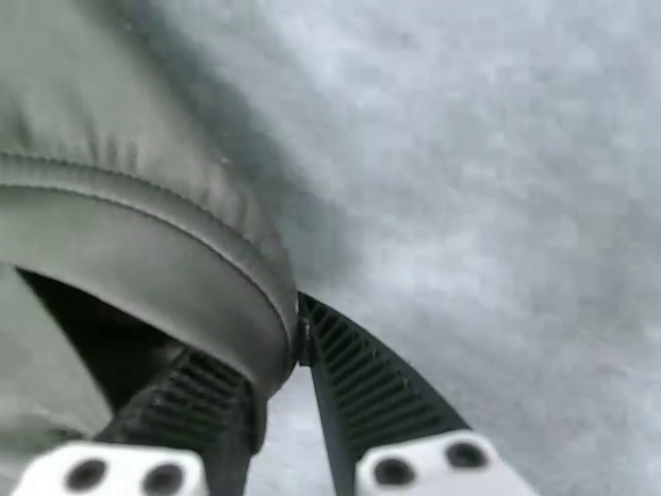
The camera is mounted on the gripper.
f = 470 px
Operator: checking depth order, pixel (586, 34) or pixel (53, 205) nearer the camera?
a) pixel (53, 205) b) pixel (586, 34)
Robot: a
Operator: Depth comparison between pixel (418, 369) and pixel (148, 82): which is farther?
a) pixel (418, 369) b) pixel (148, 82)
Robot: a
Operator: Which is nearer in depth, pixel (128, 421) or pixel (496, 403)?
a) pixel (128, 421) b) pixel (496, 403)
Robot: a
